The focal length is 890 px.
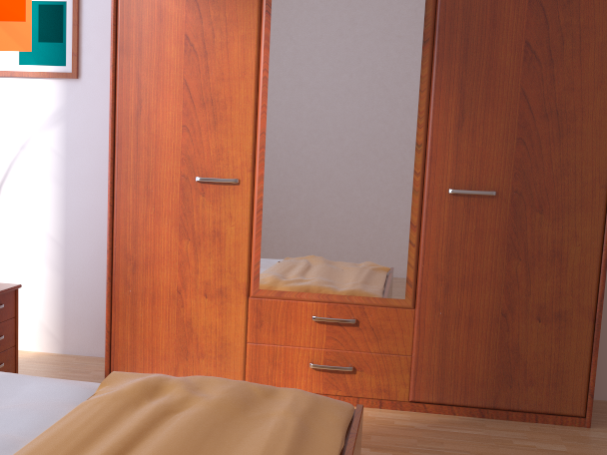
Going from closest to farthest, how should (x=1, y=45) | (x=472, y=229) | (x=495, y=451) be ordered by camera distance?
1. (x=495, y=451)
2. (x=472, y=229)
3. (x=1, y=45)

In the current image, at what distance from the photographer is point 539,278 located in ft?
11.5

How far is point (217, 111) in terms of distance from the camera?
3.62m

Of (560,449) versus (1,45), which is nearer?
(560,449)

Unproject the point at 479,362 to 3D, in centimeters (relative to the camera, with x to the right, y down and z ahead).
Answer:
(70, 54, 356)

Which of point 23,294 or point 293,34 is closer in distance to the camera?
point 293,34

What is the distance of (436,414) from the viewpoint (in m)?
3.60

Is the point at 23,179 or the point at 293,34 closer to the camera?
the point at 293,34

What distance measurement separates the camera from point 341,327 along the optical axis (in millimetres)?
3631

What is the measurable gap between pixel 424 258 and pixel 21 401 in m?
1.75

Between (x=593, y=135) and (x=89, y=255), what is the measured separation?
2.31 meters

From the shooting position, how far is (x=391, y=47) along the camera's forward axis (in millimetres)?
3514

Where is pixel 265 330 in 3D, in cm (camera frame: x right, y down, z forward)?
(-16, 43, 367)

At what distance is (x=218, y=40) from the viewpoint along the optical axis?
11.8 ft

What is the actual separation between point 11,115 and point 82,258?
0.77 meters

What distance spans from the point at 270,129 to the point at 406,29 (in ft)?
2.14

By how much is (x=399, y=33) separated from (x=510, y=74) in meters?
0.45

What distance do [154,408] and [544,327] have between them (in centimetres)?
183

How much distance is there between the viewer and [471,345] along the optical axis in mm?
3562

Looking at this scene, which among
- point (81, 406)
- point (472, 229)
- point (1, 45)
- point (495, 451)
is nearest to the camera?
point (81, 406)

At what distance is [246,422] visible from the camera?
2281 millimetres

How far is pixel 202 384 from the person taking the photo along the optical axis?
8.44 feet

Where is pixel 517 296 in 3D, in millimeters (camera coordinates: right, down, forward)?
(841, 275, 3528)
